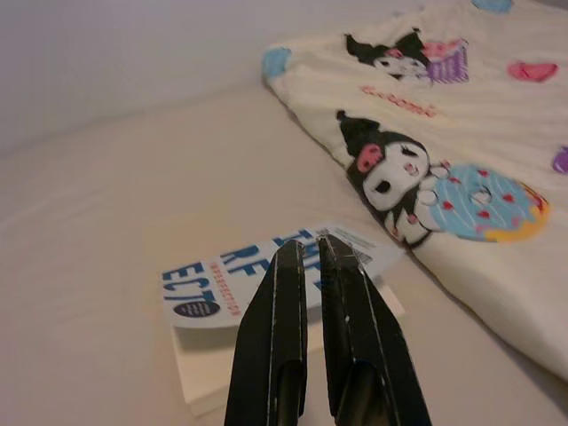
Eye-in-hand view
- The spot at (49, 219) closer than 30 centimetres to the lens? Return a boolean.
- false
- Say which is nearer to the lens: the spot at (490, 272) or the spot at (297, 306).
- It's the spot at (297, 306).
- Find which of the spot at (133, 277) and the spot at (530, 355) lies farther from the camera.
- The spot at (133, 277) is the more distant one.
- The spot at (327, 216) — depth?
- Its depth is about 42.5 centimetres.
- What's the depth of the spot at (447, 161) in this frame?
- 41.9 centimetres from the camera.
